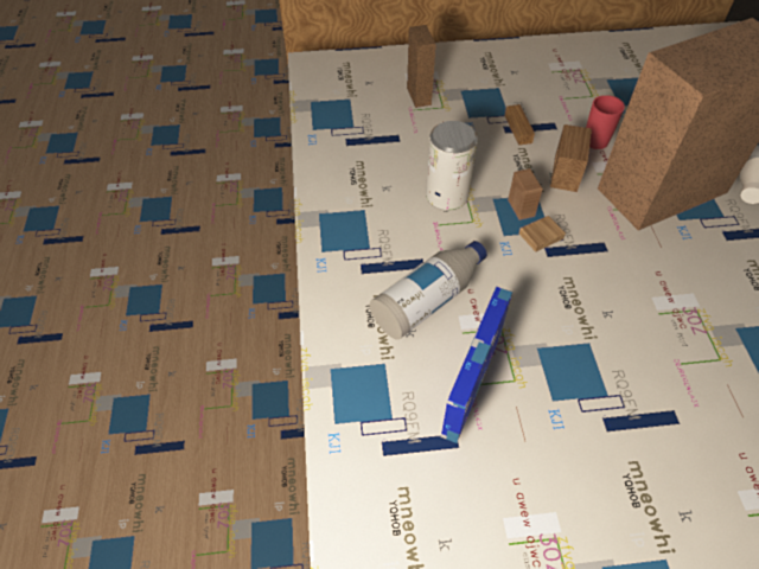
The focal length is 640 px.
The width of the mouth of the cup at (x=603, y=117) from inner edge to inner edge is 4 cm.
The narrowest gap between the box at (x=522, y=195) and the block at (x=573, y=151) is 5 cm.
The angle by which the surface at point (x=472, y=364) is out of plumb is 90 degrees.
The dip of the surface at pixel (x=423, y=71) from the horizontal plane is 90 degrees.
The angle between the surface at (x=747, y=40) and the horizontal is 0 degrees.
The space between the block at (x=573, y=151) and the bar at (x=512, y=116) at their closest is 4 cm.
